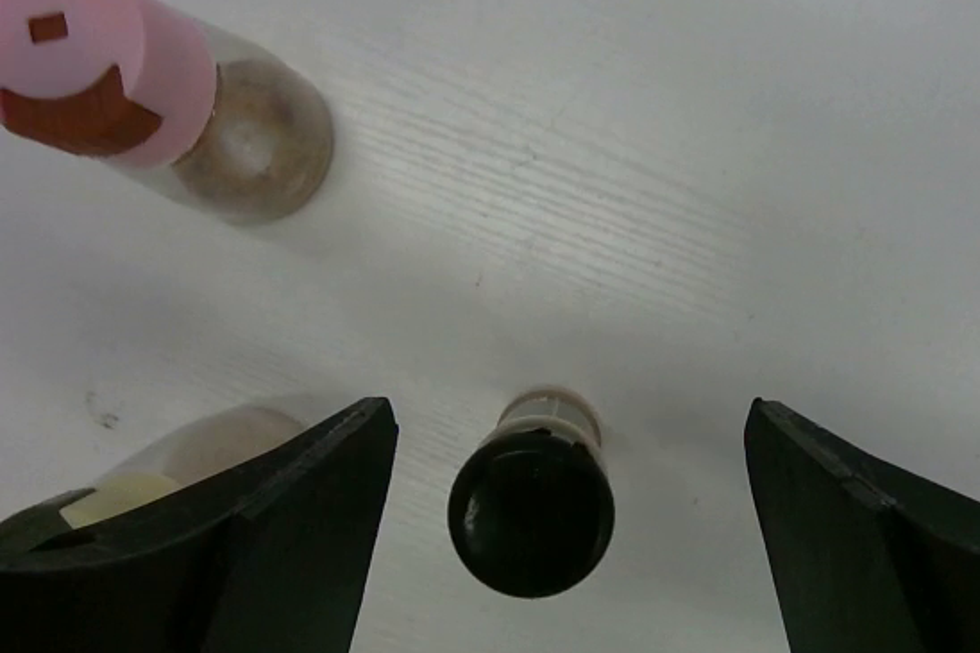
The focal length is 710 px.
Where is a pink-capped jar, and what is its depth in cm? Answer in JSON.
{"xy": [113, 77], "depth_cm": 16.6}
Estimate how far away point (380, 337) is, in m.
0.27
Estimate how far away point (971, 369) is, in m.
0.27
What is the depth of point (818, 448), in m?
0.11
